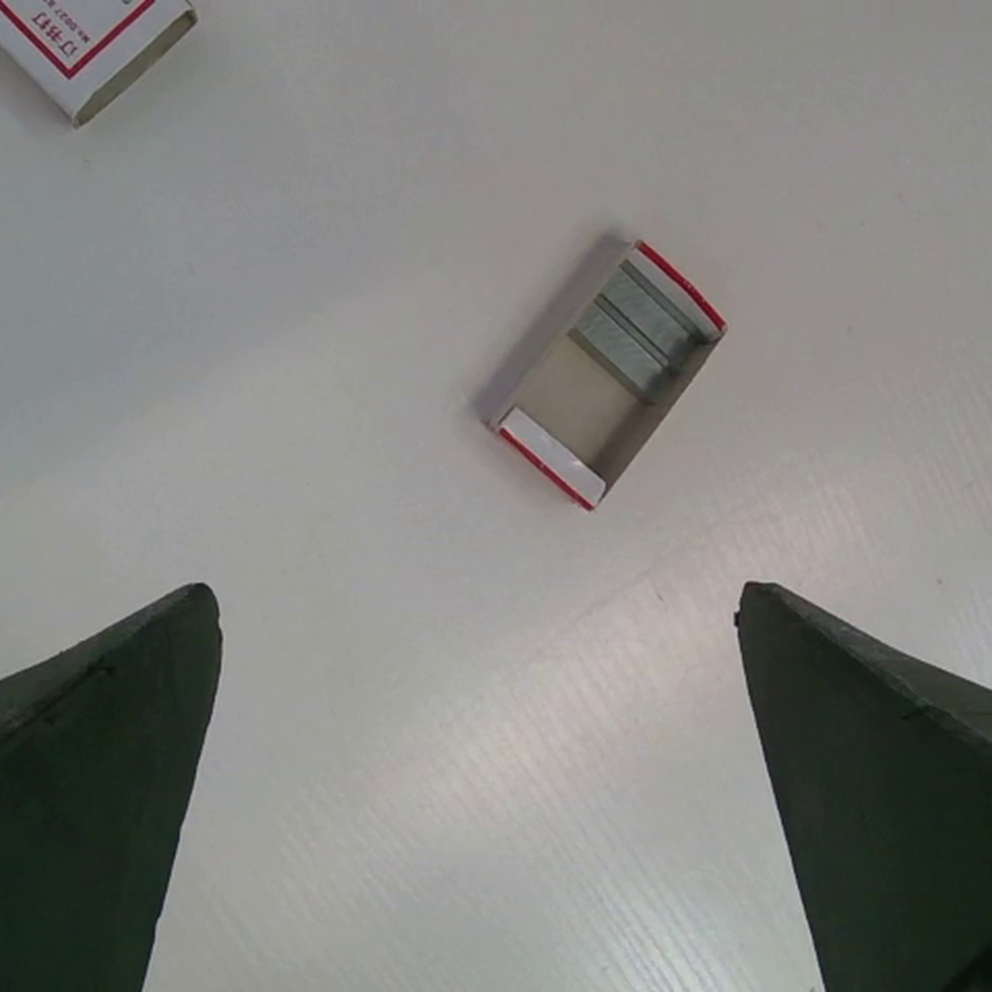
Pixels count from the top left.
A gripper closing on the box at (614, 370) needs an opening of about 4 centimeters.
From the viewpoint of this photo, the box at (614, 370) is 26 centimeters away.
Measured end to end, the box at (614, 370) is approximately 7 centimeters.
